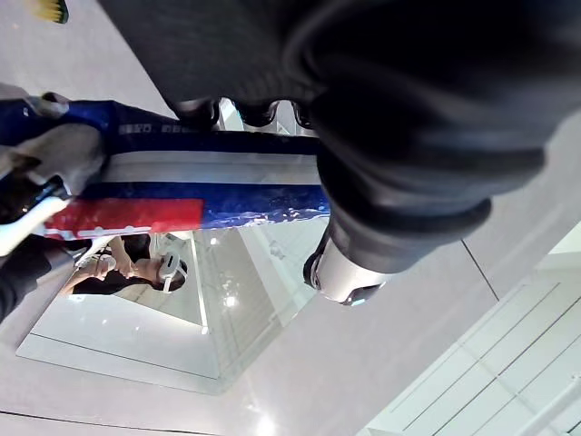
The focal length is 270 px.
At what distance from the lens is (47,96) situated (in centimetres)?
10.5

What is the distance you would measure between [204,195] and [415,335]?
3.679 ft

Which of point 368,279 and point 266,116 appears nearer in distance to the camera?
point 368,279

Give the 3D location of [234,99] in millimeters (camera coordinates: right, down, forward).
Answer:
(-19, -38, 81)

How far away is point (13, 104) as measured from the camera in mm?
100

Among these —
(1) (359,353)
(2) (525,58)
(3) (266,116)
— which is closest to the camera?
(2) (525,58)

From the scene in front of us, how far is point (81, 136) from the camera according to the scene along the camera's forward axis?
0.099 meters

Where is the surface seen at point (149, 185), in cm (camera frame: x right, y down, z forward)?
(-6.0, -1.7, 10.9)

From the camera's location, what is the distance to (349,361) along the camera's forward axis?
1.009 meters

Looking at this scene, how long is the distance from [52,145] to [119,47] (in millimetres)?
465

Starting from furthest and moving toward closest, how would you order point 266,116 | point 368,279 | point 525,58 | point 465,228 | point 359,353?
point 359,353 → point 266,116 → point 368,279 → point 465,228 → point 525,58

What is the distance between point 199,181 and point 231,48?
6.6 cm

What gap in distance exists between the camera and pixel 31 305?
59.2 centimetres

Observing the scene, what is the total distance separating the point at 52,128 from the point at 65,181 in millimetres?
28

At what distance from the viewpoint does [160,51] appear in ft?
0.197

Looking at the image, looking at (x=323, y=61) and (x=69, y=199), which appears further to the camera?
(x=69, y=199)

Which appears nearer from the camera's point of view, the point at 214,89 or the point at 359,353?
the point at 214,89

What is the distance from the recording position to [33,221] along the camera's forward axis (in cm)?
8.6

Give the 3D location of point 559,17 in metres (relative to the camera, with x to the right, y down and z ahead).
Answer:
(0.036, -0.030, 0.037)

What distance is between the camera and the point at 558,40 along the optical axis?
1.46 inches

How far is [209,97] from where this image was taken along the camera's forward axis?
79 millimetres

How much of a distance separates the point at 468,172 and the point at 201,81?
6.6 centimetres

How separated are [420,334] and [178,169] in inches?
45.14
